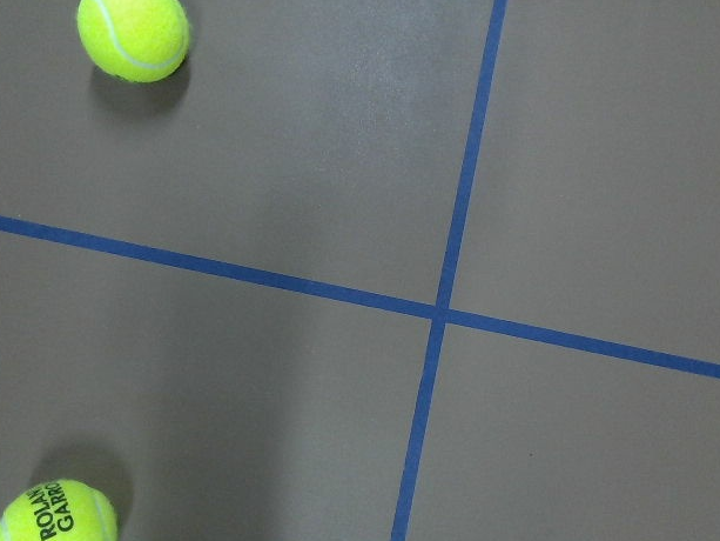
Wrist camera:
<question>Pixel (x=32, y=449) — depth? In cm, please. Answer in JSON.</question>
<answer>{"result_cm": 36}</answer>
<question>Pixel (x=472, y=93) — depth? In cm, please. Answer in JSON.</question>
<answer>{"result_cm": 40}</answer>
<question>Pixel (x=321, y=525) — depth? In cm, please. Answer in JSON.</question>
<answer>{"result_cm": 37}</answer>
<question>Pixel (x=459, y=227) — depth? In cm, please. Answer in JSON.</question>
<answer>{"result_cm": 39}</answer>
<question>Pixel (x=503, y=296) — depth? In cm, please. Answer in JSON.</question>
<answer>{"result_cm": 39}</answer>
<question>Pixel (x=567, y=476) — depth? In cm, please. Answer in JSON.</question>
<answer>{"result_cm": 38}</answer>
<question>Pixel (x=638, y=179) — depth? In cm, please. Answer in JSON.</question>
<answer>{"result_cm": 40}</answer>
